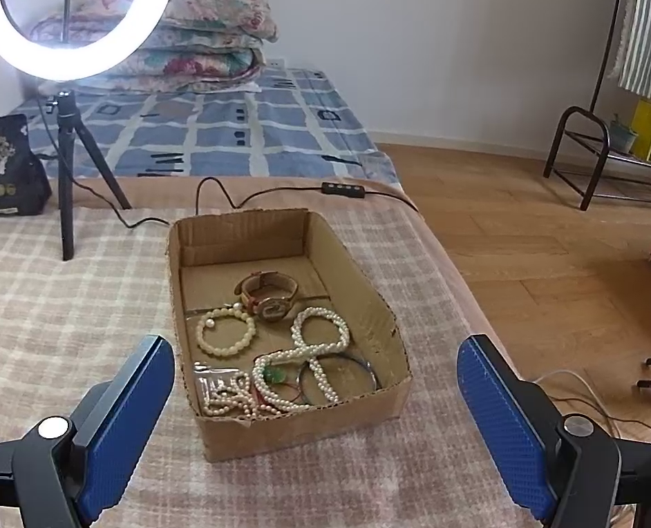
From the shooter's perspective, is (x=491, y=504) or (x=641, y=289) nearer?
(x=491, y=504)

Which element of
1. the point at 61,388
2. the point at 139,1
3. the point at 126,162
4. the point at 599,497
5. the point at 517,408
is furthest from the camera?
the point at 126,162

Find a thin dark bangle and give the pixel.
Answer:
(359, 375)

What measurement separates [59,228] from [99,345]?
0.762ft

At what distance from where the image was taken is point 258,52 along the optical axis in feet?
3.551

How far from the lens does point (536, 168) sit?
1.838 meters

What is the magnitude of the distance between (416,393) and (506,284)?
82.0cm

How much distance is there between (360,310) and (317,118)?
30.05 inches

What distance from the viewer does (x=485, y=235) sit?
1278mm

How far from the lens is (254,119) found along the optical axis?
952mm

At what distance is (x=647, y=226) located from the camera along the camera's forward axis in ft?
4.997

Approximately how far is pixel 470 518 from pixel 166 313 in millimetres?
335

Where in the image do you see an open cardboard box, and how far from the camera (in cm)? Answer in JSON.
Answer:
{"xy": [303, 433], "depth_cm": 29.4}

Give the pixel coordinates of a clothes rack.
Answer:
(603, 50)

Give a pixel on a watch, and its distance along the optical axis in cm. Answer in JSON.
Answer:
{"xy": [267, 295], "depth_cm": 44.0}

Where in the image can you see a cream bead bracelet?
(224, 332)

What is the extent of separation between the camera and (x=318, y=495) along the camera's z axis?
27.9 cm

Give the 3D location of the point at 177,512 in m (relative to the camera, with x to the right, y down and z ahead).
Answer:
(-0.102, 0.179, 0.252)

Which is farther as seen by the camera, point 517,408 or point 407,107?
point 407,107

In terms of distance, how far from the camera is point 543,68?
1668 millimetres

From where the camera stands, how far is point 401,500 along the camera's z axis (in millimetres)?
282

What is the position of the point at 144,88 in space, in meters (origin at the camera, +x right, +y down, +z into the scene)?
(-0.522, -0.497, 1.066)
